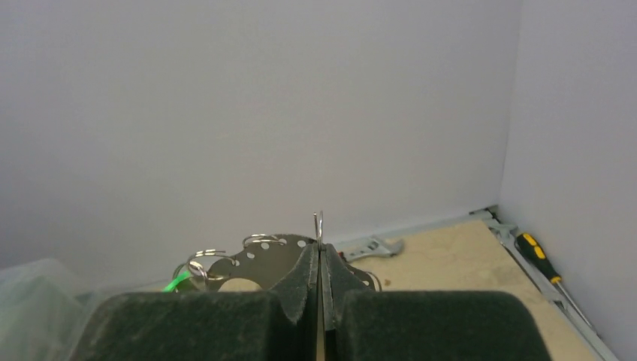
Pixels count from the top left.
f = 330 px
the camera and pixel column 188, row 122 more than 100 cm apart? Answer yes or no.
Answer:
No
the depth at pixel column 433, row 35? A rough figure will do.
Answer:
Approx. 52 cm
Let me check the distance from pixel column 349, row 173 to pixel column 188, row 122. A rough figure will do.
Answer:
Approx. 31 cm
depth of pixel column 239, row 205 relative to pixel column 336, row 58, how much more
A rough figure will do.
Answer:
Approx. 13 cm
